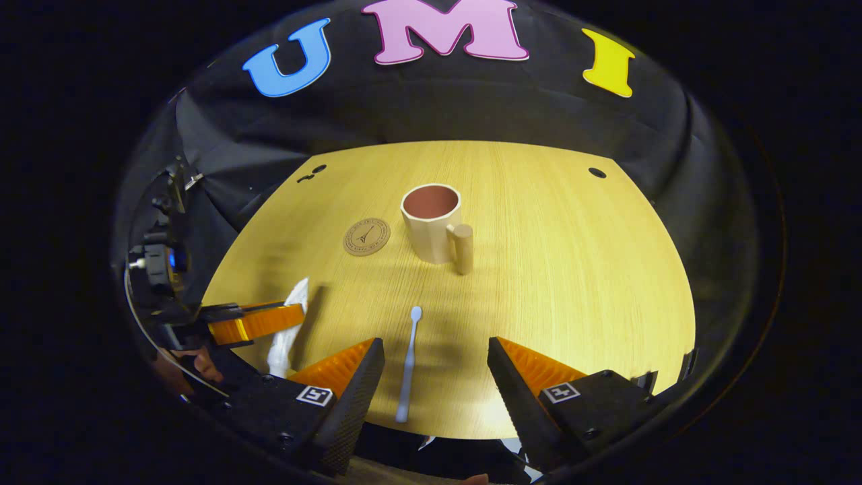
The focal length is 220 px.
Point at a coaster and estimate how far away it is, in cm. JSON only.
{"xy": [368, 238], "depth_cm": 37.3}
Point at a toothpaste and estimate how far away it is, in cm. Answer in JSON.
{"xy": [288, 335], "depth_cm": 19.4}
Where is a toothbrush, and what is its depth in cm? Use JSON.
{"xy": [409, 364], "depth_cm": 22.9}
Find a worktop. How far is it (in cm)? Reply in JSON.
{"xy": [573, 269], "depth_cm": 28.2}
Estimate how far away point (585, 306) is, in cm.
24.2
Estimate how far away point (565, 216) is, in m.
0.352
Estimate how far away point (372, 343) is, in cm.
13.5
